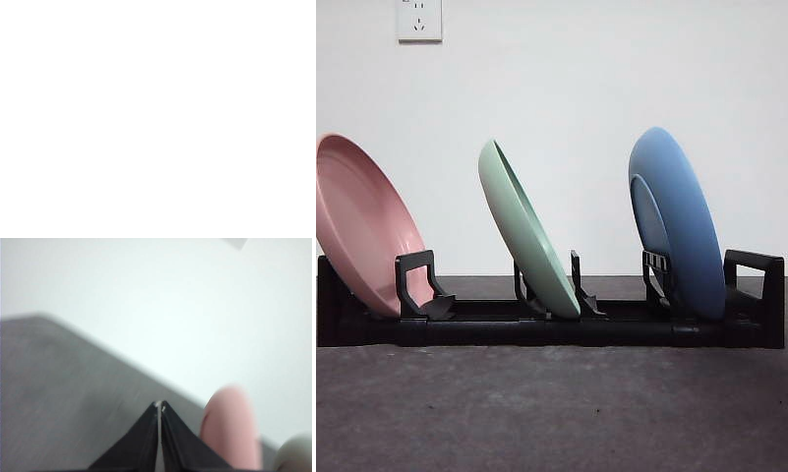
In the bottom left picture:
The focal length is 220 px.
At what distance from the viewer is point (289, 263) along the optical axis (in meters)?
0.640

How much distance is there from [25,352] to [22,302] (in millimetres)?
331

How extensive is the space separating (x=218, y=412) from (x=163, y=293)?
1.571 feet

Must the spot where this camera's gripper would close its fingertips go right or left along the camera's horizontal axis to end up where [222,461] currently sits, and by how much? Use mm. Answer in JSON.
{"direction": "right", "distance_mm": 19}

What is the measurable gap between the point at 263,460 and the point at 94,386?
52.2 centimetres

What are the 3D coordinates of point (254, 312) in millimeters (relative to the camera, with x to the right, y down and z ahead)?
(293, -132, 685)

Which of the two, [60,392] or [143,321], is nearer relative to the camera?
[60,392]

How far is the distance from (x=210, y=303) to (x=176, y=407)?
0.336 m

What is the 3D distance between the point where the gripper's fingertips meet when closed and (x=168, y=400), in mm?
548

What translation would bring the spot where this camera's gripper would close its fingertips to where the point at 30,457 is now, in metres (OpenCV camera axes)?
(-0.160, 0.097, 0.151)

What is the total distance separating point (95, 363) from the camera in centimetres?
62.3

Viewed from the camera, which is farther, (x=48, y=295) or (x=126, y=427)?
(x=48, y=295)

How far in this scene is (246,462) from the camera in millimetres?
229

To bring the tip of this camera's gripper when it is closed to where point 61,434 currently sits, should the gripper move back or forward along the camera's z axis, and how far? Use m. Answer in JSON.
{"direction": "forward", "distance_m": 0.210}

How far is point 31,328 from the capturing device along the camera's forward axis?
600 millimetres

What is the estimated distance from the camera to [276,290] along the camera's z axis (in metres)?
0.663

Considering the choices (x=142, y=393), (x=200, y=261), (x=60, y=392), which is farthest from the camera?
(x=200, y=261)

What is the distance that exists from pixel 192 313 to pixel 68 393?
443mm

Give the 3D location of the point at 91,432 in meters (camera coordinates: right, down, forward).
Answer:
(-0.113, 0.129, 0.369)

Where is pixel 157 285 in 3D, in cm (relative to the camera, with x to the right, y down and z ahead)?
(-0.8, -21.7, 68.8)

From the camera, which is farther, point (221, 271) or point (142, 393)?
point (221, 271)

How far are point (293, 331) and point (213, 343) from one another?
0.244 m

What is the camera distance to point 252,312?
68.6 centimetres

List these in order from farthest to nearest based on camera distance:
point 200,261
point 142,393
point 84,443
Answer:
point 200,261, point 142,393, point 84,443

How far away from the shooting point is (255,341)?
71.1 centimetres

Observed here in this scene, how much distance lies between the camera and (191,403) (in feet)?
2.422

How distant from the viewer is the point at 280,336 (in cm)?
70.0
